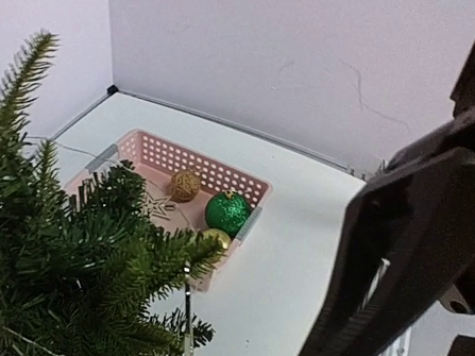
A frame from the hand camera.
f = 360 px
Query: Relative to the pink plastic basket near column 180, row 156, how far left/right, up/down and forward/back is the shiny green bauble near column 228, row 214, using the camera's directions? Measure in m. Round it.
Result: Right by 0.08 m, down by 0.11 m, back by 0.09 m
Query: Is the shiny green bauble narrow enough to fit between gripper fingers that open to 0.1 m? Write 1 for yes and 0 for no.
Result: 1
